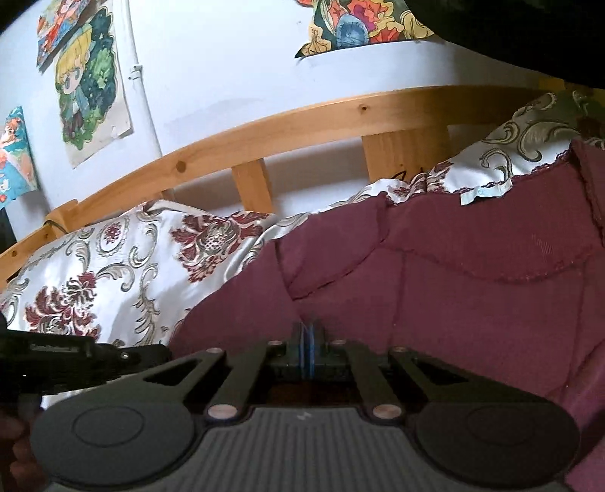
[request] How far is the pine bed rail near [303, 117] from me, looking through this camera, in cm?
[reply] 33.4 cm
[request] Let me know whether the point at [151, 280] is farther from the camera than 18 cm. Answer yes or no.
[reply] Yes
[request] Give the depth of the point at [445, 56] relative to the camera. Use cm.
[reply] 30.1 cm
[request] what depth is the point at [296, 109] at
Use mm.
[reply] 335 mm
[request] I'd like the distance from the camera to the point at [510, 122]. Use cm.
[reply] 21.6 cm
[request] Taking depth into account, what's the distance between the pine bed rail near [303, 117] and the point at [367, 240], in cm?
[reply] 20.1 cm
